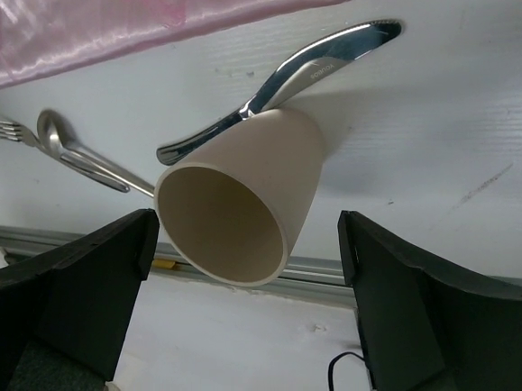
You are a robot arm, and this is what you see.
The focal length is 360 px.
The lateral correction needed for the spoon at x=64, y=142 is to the left.
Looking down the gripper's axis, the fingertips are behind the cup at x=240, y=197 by 5.6 cm.
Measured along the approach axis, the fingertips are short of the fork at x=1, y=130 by 22.3 cm.
